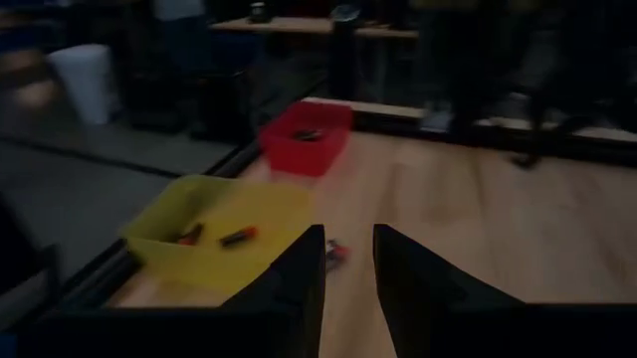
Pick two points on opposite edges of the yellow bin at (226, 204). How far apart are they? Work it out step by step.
Real span ≈ 15.5 cm
Edges: (166, 278), (261, 183)
Span in pixels = √((261 - 166)² + (278 - 183)²) = 134 px
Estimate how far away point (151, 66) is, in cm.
277.7
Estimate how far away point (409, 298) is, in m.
0.07
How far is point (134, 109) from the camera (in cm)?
285.5
